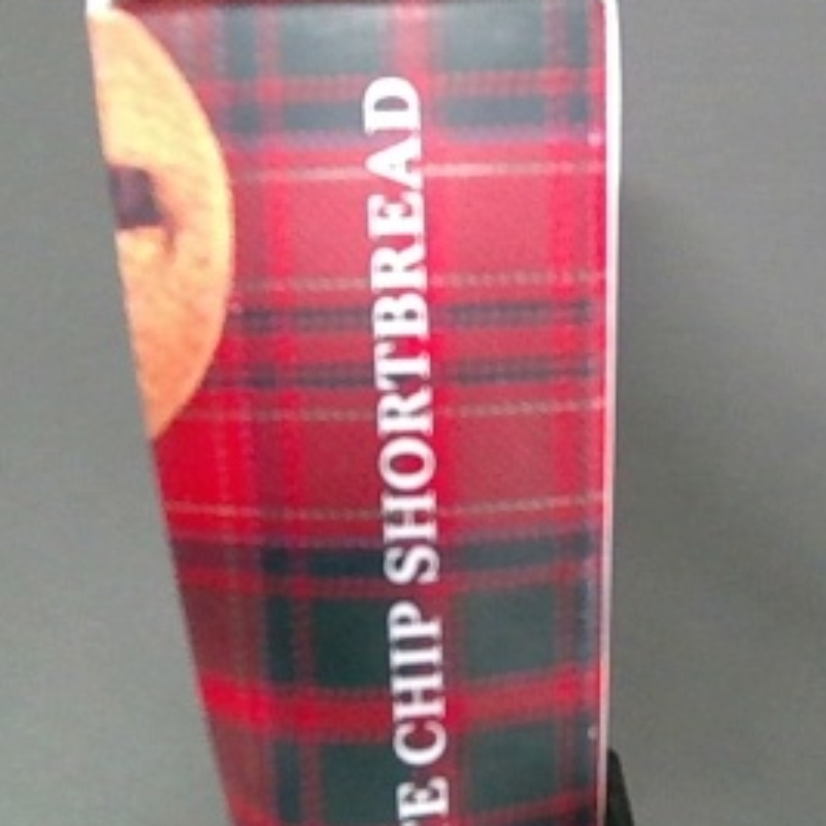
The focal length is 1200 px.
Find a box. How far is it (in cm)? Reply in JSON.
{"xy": [363, 143], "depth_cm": 8.3}
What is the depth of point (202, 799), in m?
0.27
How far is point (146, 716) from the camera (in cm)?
26.5
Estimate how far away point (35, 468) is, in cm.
24.8
